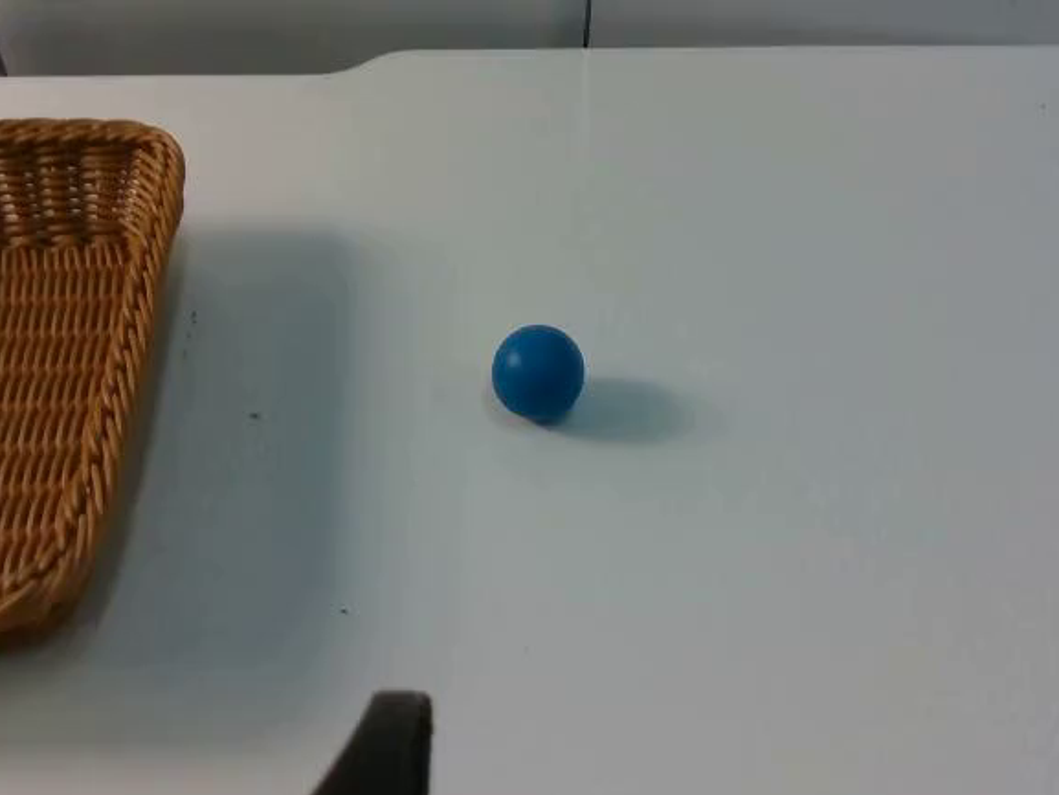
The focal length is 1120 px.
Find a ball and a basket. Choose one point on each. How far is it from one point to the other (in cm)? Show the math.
Ball: pixel (538, 375), depth ≈ 49.4 cm
Basket: pixel (19, 368), depth ≈ 52.6 cm
Difference in the image plane ≈ 24.1 cm
Depth difference = 52.6 - 49.4 = 3.2 cm
Straight-line distance = √(difference in the image plane² + depth difference²) = √(24.1² + 3.2²) = 24.3 cm
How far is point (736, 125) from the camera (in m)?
0.68
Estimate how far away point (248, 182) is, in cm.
64.0
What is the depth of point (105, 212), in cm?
57.2
